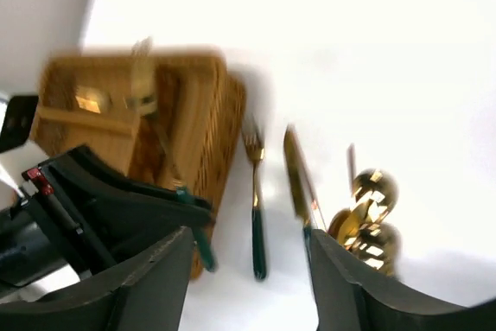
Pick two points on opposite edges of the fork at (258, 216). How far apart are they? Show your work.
True span ~ 19.1 cm
Endpoints: (251, 120), (264, 279)
Span in the image = sqrt((264 - 251)**2 + (279 - 120)**2) = 160 px
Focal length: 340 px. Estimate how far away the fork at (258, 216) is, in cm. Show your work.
Distance from the camera = focal length * true span / span in the image = 340 * 19.1 / 160 = 40.6 cm
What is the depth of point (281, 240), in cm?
38.3
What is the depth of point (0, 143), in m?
0.219
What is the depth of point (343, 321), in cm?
9.0
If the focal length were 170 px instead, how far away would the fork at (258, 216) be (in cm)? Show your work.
Distance from the camera = focal length * true span / span in the image = 170 * 19.1 / 160 = 20.3 cm
